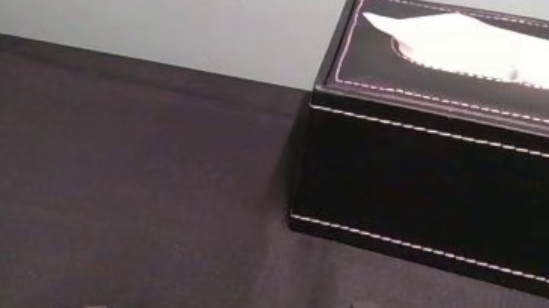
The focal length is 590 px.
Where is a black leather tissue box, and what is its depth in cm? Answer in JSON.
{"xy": [507, 184], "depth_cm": 27.1}
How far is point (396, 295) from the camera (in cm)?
30.1
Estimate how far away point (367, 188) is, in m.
0.301
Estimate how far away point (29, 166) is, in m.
0.376
